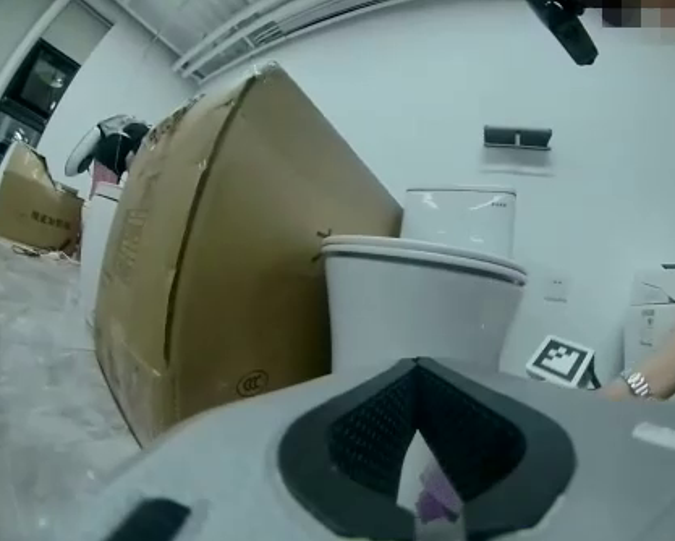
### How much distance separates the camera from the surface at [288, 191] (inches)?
16.1 in, roughly.

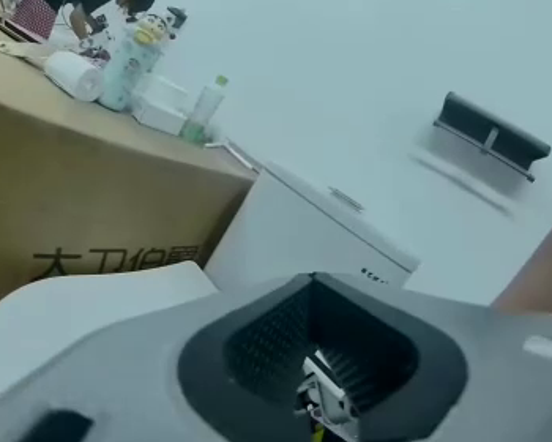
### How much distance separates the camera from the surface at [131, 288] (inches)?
16.3 in, roughly.

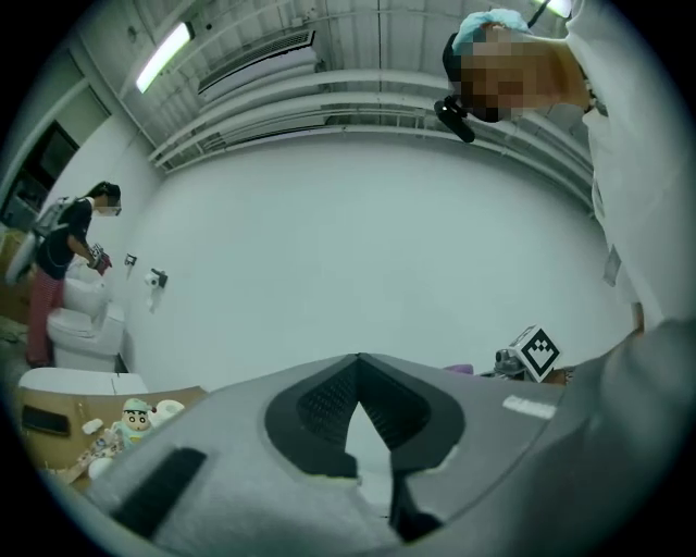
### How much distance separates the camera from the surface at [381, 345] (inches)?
23.6 in, roughly.

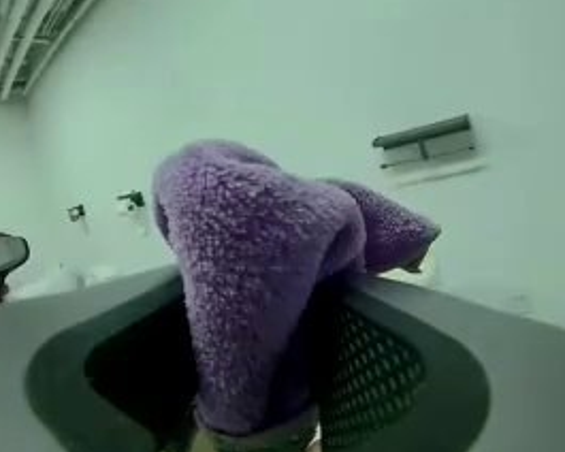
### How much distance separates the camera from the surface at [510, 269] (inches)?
38.5 in, roughly.

